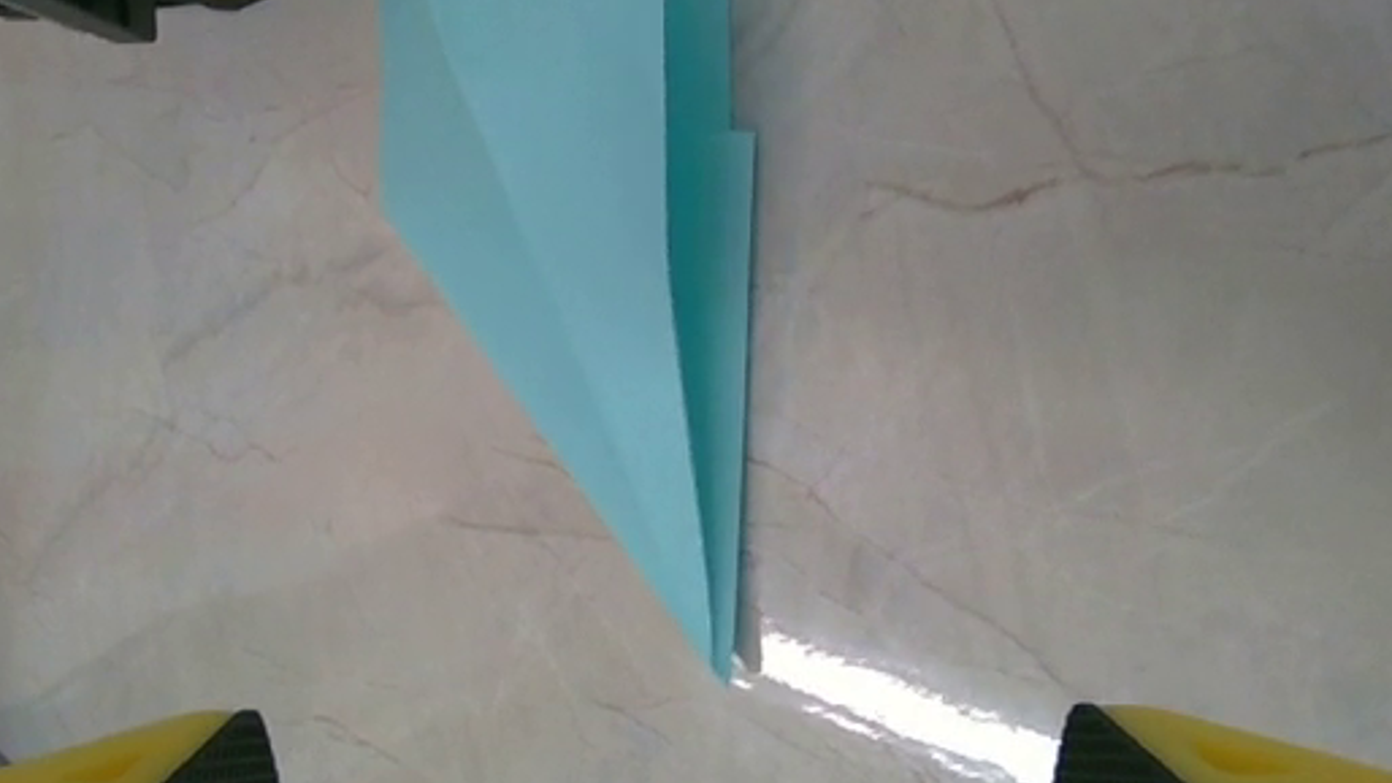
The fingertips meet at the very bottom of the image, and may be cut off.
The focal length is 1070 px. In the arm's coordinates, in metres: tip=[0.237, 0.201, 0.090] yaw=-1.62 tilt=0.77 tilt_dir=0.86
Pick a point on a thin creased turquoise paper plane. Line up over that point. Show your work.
Thin creased turquoise paper plane: pixel (567, 161)
Going straight down, the gripper lands at: (996, 586)
Offset right in the image ≈ -0.063 m
Offset up in the image ≈ 0.067 m
Image right, in the arm's axes = (cos(yaw), sin(yaw)) = (cos(-1.62), sin(-1.62)) = (-0.049, -0.999)
Image up, in the arm's axes = (-sin(yaw), cos(yaw)) = (0.999, -0.049)
Move = offset right × image right + offset up × image up = -0.063 × (-0.049, -0.999) + 0.067 × (0.999, -0.049) = (0.070, 0.060) m
New position = tip + move = (0.237, 0.201) + (0.070, 0.060) = (0.307, 0.261) m
Distance to move = √(0.070² + 0.060²) = 0.092 m
Lined up already (within 0.02 m)? 0.092 ≥ 0.02, so no
